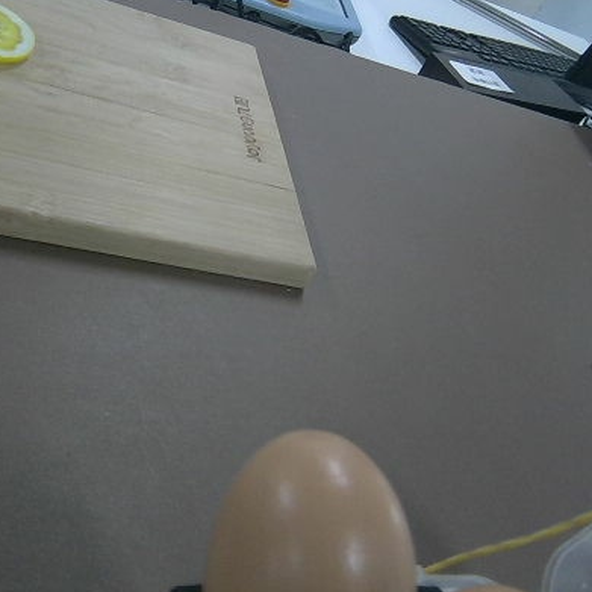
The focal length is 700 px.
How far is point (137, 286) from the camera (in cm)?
33.4
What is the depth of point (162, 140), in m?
0.400
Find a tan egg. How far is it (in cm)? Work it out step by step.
Pixel: (311, 524)
Opposite edges: (218, 517), (405, 517)
Apparent size = 405 − 218 = 187 px
Physical size ≈ 3.8 cm
Depth = focal length × physical size / apparent size = 700 × 3.8 / 187 = 14.2 cm
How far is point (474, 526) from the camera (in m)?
0.311
